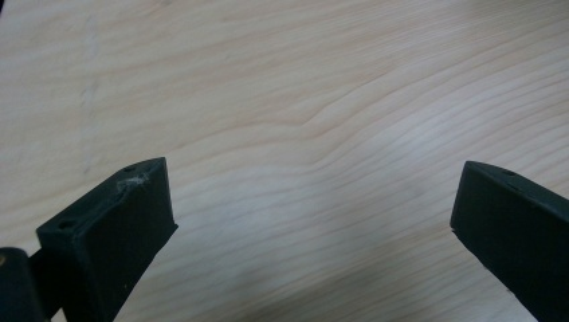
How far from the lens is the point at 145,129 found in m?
0.171

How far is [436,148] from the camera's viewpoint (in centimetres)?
14.1

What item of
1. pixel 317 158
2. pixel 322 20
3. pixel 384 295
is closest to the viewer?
pixel 384 295

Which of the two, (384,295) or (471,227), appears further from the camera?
(384,295)

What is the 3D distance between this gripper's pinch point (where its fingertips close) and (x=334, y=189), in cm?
2.9

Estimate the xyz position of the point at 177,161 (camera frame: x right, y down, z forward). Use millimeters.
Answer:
(-58, 0, 157)

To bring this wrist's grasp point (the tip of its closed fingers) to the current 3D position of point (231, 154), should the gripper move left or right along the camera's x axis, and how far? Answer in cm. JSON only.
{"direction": "left", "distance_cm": 3.8}

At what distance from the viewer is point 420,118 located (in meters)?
0.151

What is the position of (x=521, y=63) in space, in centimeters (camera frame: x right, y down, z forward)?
(13.1, -5.4, 16.0)

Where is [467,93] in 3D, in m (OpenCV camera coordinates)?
(0.098, -0.037, 0.155)

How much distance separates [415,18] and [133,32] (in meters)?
0.203

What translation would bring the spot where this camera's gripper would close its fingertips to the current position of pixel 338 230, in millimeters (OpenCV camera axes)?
(14, 23, 15)

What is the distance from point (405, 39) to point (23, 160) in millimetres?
242

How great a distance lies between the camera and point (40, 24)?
0.795ft

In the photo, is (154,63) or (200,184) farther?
(154,63)

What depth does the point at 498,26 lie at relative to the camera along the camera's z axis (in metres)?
0.176

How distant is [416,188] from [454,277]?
39 mm

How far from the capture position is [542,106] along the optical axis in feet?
0.478

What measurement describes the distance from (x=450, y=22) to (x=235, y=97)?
0.471 ft

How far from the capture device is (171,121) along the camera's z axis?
171 millimetres

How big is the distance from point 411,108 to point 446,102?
0.018 m

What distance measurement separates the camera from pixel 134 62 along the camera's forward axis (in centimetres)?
20.2

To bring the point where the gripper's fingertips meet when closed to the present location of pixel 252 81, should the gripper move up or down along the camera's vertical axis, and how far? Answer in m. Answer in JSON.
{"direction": "up", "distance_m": 0.057}

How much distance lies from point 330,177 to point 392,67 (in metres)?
0.081

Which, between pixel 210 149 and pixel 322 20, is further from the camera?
pixel 322 20

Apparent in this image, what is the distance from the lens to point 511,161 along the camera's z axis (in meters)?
0.133

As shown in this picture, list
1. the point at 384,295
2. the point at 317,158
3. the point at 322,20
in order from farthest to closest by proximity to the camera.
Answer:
the point at 322,20, the point at 317,158, the point at 384,295
